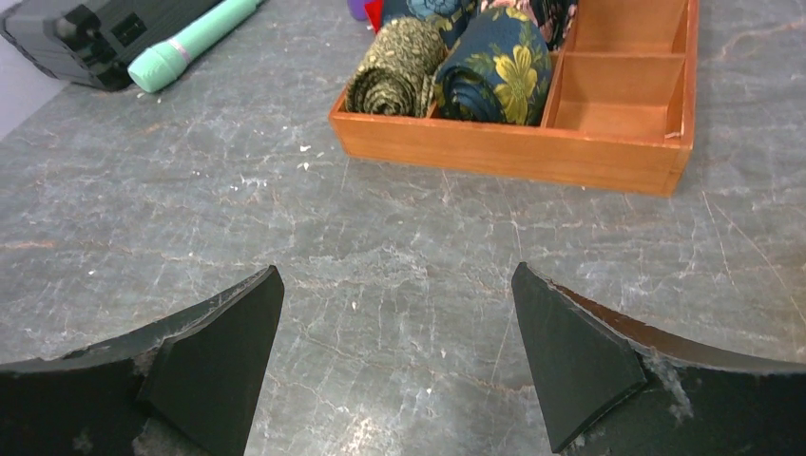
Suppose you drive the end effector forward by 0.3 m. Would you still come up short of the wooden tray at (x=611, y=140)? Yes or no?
no
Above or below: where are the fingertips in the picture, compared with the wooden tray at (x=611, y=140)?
below
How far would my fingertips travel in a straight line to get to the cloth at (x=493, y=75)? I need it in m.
approx. 0.171 m
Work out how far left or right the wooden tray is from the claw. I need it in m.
right: 0.135 m
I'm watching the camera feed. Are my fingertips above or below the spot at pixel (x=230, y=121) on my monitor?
below
